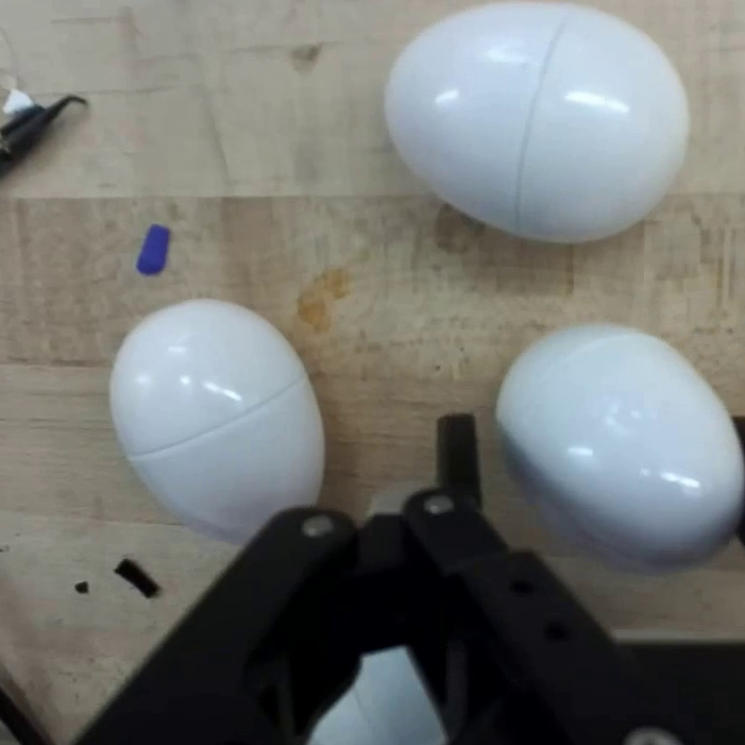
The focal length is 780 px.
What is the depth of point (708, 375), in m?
0.187
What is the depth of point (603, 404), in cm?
14.8
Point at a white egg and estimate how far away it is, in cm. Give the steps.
Location: (624, 458)
Endpoints: (545, 337), (702, 559)
Apparent span = √((702 - 545)² + (559 - 337)²) = 272 px
True span ≈ 5.4 cm
Distance = focal length · true span / apparent span = 780 · 5.4 / 272 = 15.5 cm
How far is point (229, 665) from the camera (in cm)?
8.8
